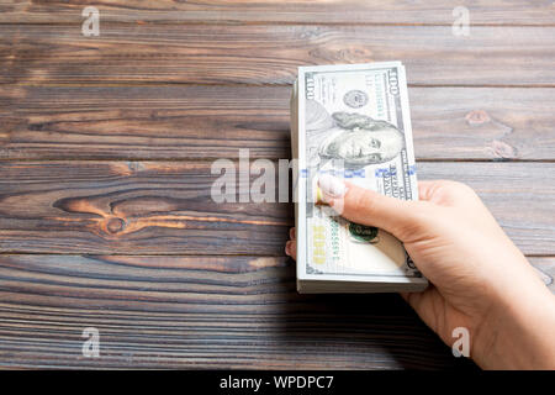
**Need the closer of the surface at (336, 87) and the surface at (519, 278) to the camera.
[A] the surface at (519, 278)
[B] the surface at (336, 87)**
[A]

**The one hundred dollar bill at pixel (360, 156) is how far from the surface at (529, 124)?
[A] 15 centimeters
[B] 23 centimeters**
[A]

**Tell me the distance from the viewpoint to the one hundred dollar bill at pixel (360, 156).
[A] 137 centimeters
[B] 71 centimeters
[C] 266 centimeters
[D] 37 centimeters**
[D]

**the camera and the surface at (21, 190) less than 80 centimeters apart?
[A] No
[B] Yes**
[B]

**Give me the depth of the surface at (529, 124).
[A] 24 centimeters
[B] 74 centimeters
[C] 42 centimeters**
[C]

